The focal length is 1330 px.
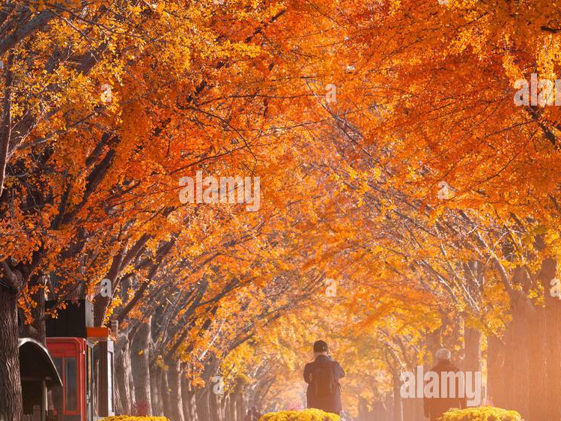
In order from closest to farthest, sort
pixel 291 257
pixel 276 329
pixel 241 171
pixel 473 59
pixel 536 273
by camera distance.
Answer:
pixel 473 59 → pixel 241 171 → pixel 536 273 → pixel 291 257 → pixel 276 329

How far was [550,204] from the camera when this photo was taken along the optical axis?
25.7 meters

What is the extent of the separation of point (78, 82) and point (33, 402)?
9.50m

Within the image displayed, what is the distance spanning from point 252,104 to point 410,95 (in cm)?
336

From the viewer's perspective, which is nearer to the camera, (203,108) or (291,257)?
(203,108)

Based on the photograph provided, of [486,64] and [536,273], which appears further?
[536,273]

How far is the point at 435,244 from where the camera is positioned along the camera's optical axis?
3493cm

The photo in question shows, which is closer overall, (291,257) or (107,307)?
(107,307)

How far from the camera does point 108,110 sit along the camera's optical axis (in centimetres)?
2233

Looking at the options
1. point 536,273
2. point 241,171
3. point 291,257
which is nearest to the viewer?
point 241,171

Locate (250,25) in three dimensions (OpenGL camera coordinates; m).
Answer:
(-0.53, 3.28, -23.57)

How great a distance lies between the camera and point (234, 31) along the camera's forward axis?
77.1 ft

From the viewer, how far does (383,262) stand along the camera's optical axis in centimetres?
3800

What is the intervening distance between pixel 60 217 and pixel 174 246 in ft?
32.7

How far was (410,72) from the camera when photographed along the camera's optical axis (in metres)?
22.7

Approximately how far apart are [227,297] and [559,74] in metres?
25.9

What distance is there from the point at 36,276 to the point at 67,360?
2491 mm

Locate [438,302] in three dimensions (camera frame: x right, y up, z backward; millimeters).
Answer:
(5448, -3169, -46046)

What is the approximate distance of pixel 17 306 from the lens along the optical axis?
26.2m

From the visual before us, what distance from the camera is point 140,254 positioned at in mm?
34047

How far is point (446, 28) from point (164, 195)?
34.4 ft

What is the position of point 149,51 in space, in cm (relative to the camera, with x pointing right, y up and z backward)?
(-211, 257, -2133)

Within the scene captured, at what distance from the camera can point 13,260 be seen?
81.8ft
